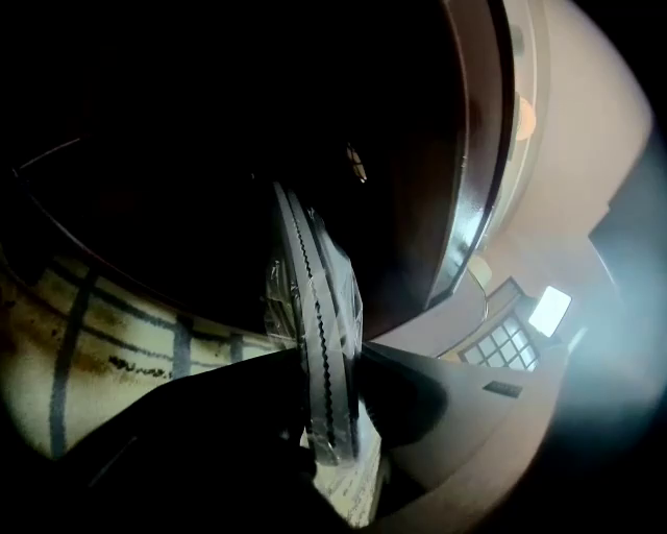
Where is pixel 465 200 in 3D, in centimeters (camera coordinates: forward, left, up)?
(8.8, -9.8, 4.5)

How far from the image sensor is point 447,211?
0.092m

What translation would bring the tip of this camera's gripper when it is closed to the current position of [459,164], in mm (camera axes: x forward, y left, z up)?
(-48, -62, 107)

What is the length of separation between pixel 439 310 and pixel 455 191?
0.627m

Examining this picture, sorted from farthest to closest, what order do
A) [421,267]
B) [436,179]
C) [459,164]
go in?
1. [421,267]
2. [436,179]
3. [459,164]

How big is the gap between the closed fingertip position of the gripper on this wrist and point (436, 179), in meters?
0.127

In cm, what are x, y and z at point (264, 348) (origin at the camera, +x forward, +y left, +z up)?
(26.5, 12.2, -16.0)

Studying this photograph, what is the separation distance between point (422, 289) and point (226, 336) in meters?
0.308

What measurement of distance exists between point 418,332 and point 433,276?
49.2 centimetres

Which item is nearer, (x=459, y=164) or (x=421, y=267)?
(x=459, y=164)

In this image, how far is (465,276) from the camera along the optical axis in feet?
1.798

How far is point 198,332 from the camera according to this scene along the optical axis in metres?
0.167

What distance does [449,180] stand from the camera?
0.074 m

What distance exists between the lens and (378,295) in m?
0.324

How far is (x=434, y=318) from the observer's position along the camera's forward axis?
53.1 centimetres

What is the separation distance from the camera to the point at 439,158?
7.0 cm

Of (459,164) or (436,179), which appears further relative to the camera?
(436,179)

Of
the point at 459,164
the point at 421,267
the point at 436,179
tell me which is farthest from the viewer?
the point at 421,267

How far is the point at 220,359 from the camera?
17.6 cm

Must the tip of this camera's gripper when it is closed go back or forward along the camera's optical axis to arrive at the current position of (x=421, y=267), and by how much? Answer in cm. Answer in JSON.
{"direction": "forward", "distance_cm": 7.4}

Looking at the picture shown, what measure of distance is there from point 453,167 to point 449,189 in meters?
0.016

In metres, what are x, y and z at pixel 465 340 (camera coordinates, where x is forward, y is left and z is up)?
(0.441, -0.501, -0.283)

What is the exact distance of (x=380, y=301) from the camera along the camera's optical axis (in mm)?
317

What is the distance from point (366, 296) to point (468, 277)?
1.798 feet

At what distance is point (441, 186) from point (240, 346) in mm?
315
